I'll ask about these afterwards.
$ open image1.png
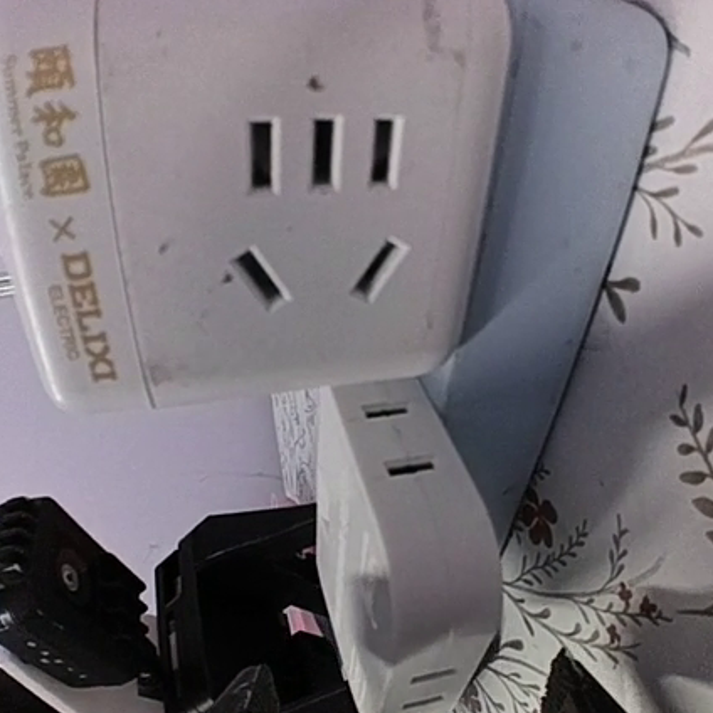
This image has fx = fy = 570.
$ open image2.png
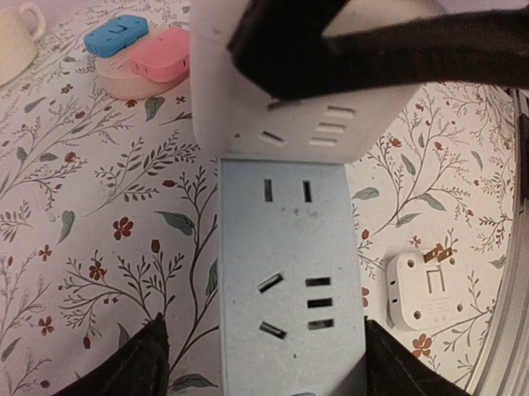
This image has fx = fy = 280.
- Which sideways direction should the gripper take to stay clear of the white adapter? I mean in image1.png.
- Right.
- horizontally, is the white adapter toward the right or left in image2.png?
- Right.
